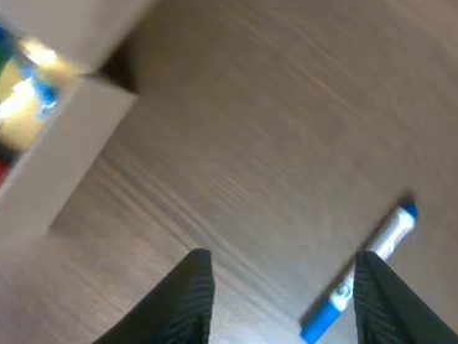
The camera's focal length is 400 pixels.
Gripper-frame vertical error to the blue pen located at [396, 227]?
Down: 0.144 meters

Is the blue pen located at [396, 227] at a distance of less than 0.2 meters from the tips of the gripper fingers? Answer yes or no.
No

